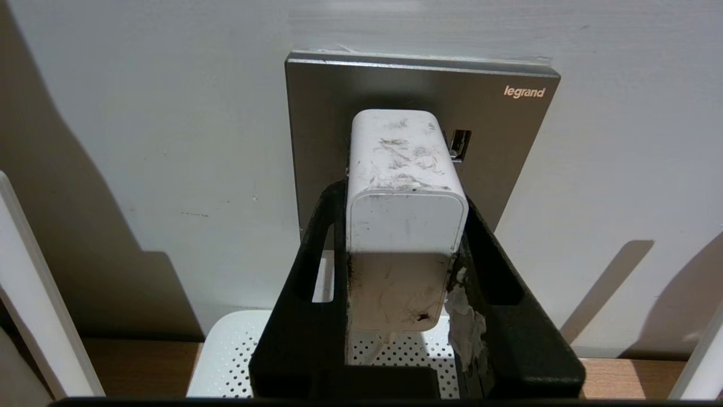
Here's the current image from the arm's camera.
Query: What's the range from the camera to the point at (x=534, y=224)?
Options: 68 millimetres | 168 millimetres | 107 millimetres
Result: 168 millimetres
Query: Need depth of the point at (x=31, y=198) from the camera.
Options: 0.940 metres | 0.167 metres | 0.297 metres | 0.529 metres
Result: 0.167 metres
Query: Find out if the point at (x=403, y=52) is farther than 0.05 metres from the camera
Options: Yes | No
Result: Yes
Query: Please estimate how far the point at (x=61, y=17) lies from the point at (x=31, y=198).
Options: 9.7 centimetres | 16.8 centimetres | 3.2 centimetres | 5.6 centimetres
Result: 9.7 centimetres
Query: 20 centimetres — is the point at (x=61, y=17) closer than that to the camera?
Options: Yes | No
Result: Yes
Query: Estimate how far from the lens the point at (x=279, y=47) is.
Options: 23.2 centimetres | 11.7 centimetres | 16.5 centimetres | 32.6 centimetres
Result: 11.7 centimetres
